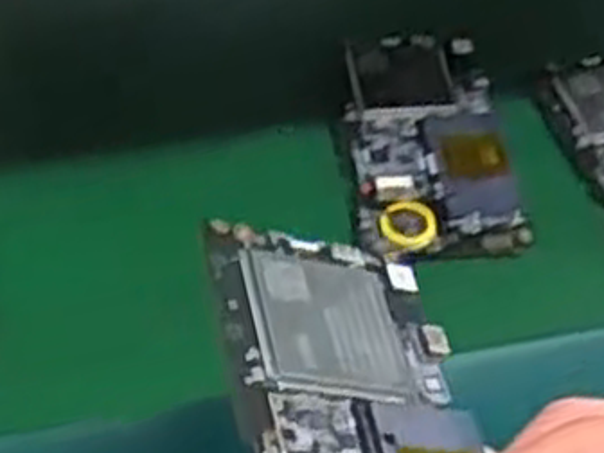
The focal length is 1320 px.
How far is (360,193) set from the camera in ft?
1.67

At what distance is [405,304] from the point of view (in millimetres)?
358

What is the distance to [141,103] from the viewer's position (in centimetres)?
77.6

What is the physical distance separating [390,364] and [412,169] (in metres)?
0.19

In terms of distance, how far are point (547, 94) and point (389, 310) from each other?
237 mm

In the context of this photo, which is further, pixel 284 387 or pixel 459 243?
pixel 459 243

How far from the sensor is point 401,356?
339mm

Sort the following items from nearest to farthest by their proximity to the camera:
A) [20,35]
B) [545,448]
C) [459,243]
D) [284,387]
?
[545,448] → [284,387] → [459,243] → [20,35]

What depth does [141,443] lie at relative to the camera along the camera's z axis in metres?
0.42

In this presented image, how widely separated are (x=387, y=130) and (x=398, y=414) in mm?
229

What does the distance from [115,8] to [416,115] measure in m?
0.28

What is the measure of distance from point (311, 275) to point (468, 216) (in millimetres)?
170

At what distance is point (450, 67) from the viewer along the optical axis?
56.5cm

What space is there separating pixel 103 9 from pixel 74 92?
0.05 m

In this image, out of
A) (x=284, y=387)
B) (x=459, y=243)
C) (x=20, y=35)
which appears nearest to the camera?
(x=284, y=387)

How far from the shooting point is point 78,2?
2.447 feet

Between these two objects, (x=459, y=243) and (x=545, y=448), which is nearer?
(x=545, y=448)

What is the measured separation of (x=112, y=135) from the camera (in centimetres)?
77.4

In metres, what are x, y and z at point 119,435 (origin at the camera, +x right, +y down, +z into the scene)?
(-0.059, 0.067, 0.423)

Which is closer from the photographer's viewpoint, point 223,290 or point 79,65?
point 223,290

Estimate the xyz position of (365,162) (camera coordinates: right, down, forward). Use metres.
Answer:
(0.025, -0.025, 0.521)

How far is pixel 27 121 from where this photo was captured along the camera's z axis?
0.75 metres

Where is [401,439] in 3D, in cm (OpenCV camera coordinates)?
(2.4, 5.1, 31.5)
